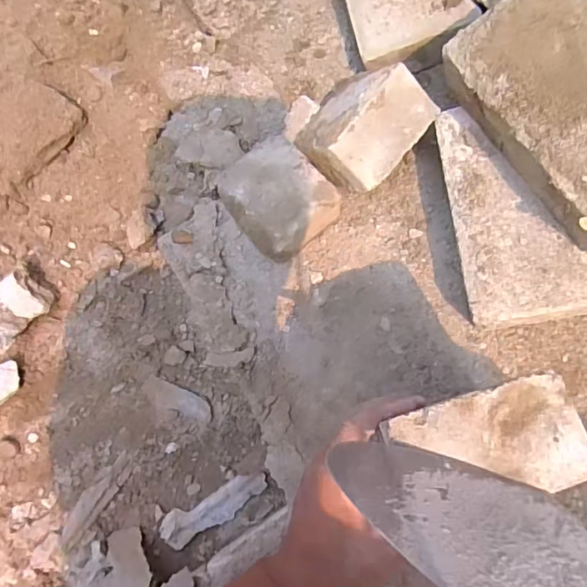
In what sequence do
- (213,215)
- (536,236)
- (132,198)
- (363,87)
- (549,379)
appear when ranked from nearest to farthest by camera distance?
1. (549,379)
2. (536,236)
3. (363,87)
4. (213,215)
5. (132,198)

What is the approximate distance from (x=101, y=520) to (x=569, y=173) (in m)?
0.551

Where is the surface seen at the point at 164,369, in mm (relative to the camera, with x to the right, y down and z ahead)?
(-151, 89, 588)

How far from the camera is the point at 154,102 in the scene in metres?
0.684

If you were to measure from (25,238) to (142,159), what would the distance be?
7.10 inches

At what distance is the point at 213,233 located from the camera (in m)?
0.553

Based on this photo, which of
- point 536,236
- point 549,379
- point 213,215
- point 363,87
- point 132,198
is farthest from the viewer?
point 132,198

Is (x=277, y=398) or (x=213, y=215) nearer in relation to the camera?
(x=277, y=398)

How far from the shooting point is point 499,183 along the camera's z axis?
447 mm

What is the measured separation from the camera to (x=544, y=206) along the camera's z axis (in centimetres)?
42.7

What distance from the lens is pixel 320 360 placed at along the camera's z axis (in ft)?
1.679

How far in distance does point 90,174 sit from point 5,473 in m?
0.371

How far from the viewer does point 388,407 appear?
322 mm

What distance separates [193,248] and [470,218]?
288 mm

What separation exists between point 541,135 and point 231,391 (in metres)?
0.399

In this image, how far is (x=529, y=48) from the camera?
39.7 cm

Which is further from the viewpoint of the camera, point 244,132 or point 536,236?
point 244,132

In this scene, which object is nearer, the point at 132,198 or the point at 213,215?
the point at 213,215

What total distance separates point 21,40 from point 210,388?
20.48 inches

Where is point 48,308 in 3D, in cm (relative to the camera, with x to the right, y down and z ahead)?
(-28.9, 1.7, 59.3)

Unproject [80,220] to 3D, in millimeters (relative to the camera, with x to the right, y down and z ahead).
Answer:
(-276, -95, 648)

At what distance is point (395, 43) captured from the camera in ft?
1.691

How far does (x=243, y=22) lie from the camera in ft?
2.021
